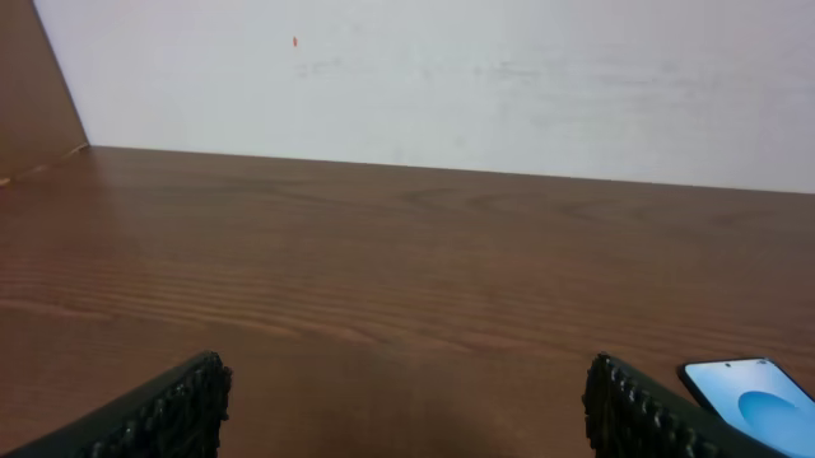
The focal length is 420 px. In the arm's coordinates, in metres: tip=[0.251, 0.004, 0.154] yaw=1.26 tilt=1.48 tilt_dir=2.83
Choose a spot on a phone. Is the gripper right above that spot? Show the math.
Phone: at (743, 388)
Spot straight below the gripper: below the image
Offset right in the image ≈ 0.240 m
Offset up in the image ≈ 0.123 m
Image right, in the arm's axes = (cos(yaw), sin(yaw)) = (cos(1.26), sin(1.26)) = (0.306, 0.952)
Image up, in the arm's axes = (-sin(yaw), cos(yaw)) = (-0.952, 0.306)
Move = offset right × image right + offset up × image up = 0.240 × (0.306, 0.952) + 0.123 × (-0.952, 0.306) = (-0.044, 0.266) m
Target = tip + move = (0.251, 0.004) + (-0.044, 0.266) = (0.207, 0.270) m
Distance to move = √((-0.044)² + 0.266²) = 0.270 m
Lined up (within 0.02 m)? 0.270 ≥ 0.02, so no
